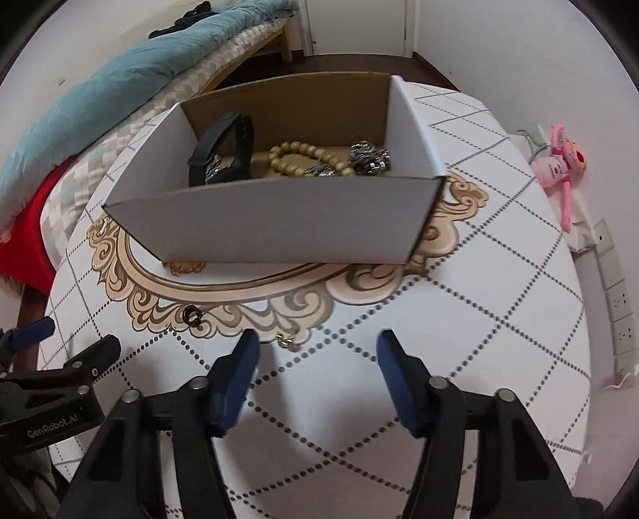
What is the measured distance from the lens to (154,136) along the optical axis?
0.128m

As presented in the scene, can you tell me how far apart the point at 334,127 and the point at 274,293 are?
0.138 m

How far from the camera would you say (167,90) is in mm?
371

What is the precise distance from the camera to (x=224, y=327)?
0.135 m

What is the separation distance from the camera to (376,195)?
0.299 ft

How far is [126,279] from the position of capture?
15.7cm

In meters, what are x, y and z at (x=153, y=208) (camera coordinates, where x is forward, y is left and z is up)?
(0.100, 0.082, 0.031)

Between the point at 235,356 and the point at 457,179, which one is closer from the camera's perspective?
the point at 235,356

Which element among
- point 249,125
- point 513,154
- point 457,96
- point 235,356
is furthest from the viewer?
point 457,96

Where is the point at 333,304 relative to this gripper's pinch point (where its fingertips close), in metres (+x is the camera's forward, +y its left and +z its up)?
(0.006, -0.007, 0.018)

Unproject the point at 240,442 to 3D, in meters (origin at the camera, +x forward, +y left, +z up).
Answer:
(0.105, 0.042, -0.093)

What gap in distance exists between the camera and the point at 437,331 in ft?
0.400

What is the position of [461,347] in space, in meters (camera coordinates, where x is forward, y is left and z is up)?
(0.116, -0.080, -0.043)

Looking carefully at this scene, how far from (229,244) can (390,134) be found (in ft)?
0.453

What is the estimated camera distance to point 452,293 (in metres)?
0.130

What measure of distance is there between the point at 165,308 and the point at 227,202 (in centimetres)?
9.6

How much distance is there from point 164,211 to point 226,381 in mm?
86

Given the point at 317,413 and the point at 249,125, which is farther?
the point at 249,125

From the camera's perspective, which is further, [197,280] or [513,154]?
[513,154]

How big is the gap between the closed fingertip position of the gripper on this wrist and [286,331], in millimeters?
19

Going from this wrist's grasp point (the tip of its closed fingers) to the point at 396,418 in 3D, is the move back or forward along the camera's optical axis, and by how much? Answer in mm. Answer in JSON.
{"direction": "back", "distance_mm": 24}

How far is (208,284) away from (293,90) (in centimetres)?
15.1

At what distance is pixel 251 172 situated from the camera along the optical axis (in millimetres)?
186

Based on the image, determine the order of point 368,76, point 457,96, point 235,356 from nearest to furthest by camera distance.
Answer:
point 235,356 < point 368,76 < point 457,96

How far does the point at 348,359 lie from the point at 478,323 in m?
0.080

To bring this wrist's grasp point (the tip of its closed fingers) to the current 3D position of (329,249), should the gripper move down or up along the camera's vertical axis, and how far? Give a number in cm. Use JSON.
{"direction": "up", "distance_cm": 4.8}

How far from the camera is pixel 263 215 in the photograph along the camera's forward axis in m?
0.107
